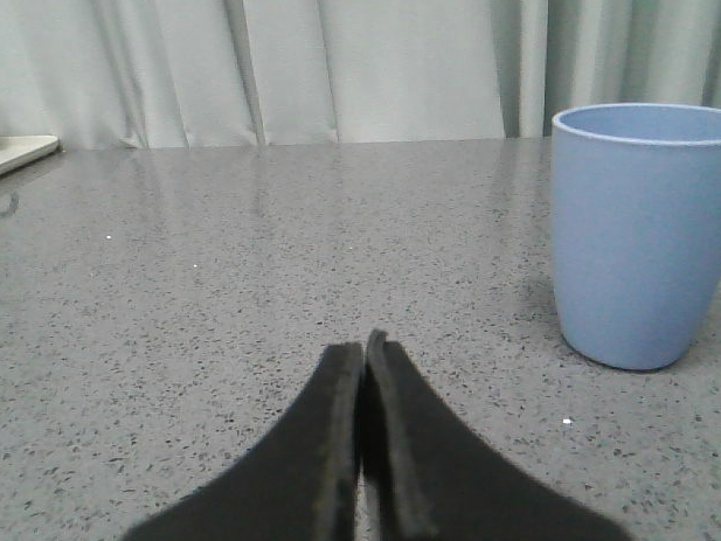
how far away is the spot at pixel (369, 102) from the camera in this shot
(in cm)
Roughly 66.7 cm
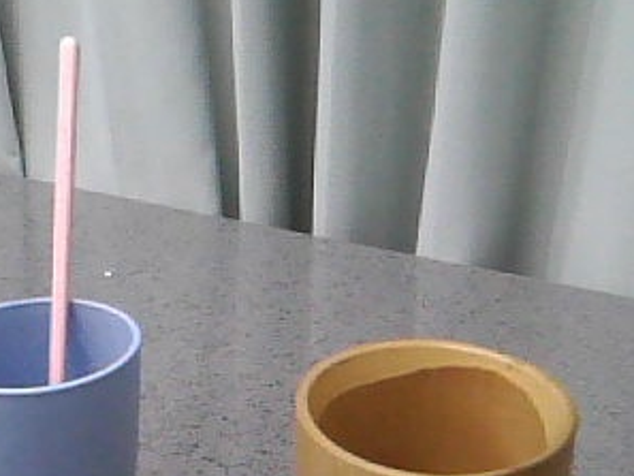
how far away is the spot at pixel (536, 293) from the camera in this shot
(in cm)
Roughly 70.6 cm
